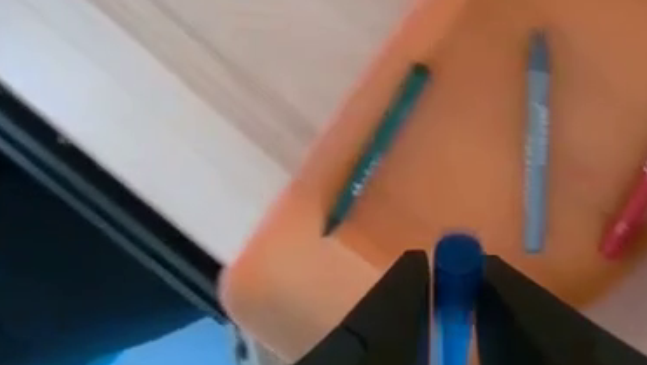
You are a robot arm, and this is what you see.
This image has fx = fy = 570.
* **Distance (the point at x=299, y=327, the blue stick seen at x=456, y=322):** 11.8 cm
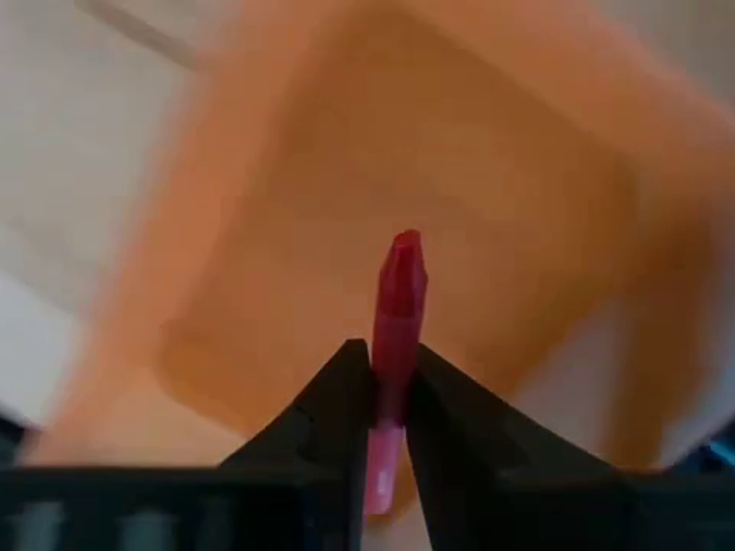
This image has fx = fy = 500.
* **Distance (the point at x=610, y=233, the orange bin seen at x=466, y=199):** 4.7 cm
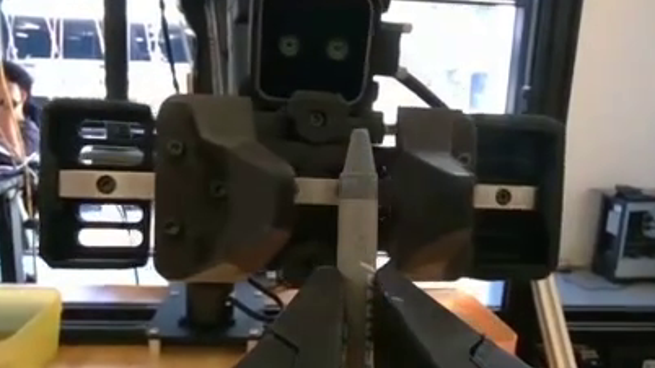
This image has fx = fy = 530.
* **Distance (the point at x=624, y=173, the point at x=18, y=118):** 329.2 cm
